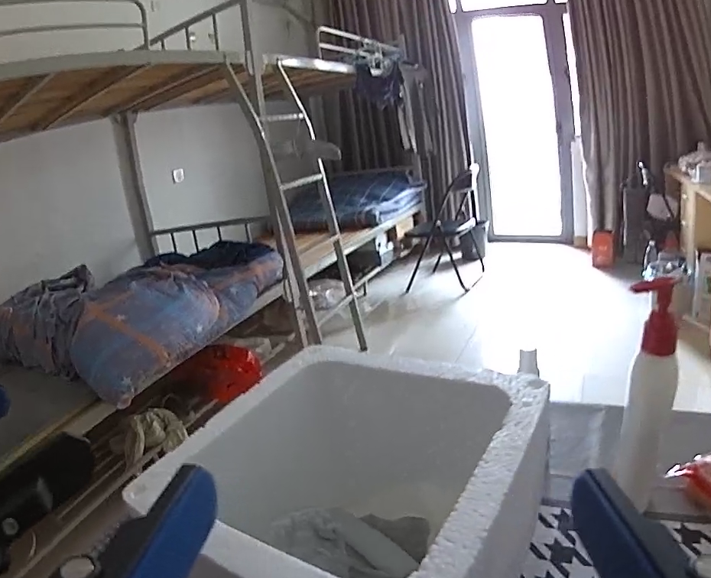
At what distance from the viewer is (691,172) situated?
209.4 centimetres

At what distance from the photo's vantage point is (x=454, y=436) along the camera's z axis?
10.55 inches

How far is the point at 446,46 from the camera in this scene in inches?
131.80

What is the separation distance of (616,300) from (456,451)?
103.90 inches

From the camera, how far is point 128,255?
2438 mm

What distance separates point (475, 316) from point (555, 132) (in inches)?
73.90

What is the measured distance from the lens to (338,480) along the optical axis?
32.1 cm

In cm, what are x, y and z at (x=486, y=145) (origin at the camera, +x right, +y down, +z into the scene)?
(105.4, -120.1, 364.2)

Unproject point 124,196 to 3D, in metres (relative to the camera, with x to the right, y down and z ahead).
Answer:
(-1.306, -0.548, 2.390)

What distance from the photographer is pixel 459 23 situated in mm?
3368

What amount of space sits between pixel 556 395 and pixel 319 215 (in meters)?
1.995

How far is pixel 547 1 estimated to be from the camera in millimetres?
2998

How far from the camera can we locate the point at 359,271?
3214 mm

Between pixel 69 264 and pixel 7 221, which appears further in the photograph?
pixel 69 264

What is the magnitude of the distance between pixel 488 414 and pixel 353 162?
13.038ft

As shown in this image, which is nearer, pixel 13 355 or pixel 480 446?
pixel 480 446

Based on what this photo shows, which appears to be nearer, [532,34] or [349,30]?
[532,34]
